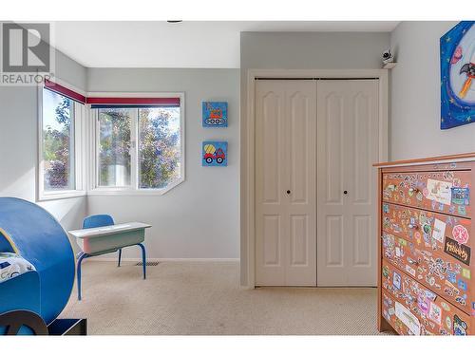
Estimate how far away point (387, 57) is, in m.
2.360
